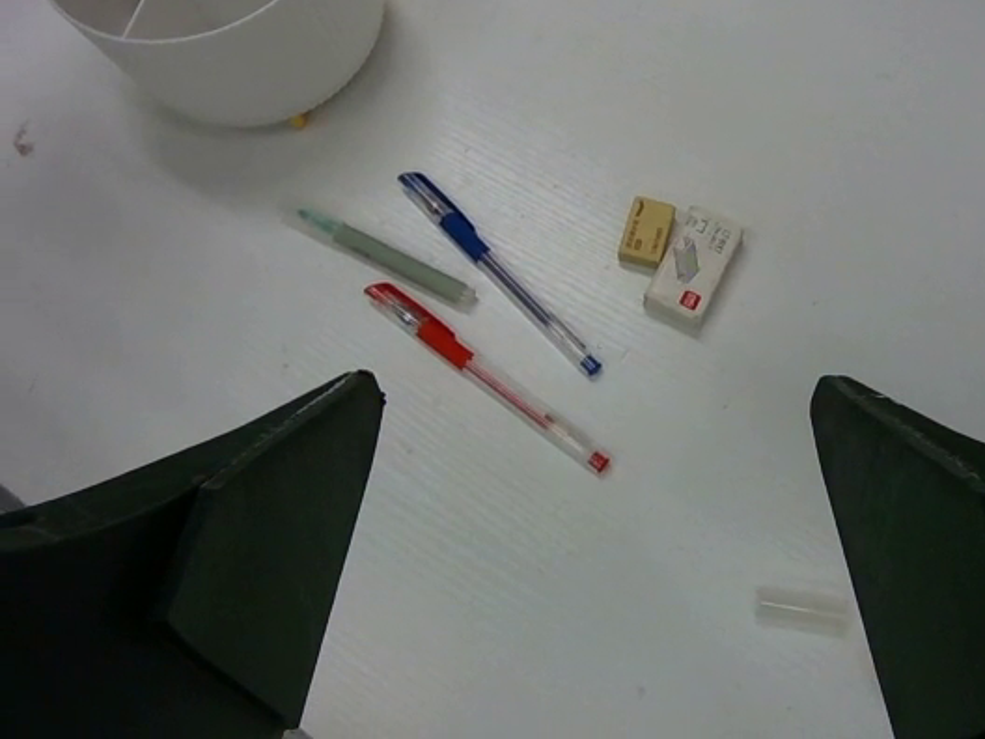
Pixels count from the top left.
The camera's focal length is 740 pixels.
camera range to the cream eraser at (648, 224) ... 367 mm
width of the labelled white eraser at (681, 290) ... 29 mm
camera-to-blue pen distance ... 382 mm
